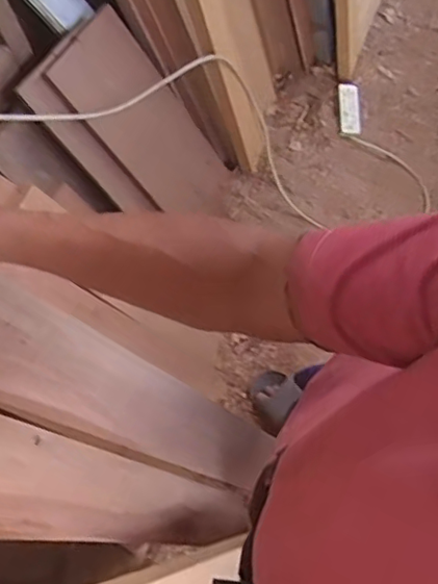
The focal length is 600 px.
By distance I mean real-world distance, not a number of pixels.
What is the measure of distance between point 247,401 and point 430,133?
94.9cm

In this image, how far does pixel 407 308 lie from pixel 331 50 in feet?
5.129

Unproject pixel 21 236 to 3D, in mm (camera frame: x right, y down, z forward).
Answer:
(-146, -42, 448)

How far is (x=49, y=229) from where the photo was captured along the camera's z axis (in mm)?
442

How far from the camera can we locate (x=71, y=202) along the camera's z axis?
138.7cm

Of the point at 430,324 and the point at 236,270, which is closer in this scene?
the point at 430,324

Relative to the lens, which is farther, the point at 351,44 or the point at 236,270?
the point at 351,44

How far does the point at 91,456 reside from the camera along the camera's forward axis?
31.31 inches

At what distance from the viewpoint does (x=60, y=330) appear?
2.138ft

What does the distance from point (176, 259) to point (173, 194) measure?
4.079 ft

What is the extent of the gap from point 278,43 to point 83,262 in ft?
4.529

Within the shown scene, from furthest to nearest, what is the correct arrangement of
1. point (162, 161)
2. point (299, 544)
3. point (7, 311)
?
point (162, 161), point (7, 311), point (299, 544)

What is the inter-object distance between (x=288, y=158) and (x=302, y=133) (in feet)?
0.295

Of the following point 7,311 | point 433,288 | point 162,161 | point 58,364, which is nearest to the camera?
point 433,288

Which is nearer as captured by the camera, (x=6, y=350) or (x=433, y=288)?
(x=433, y=288)

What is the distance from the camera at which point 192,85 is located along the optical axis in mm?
1412

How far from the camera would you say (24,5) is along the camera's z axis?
4.026 feet

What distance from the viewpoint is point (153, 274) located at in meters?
0.446

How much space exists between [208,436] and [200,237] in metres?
0.592

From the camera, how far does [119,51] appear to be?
1303 mm

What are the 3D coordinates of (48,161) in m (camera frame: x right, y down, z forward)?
(-0.377, -0.289, 1.312)

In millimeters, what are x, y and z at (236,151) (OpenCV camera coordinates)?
(48, -382, 1588)

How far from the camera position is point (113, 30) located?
1.278m
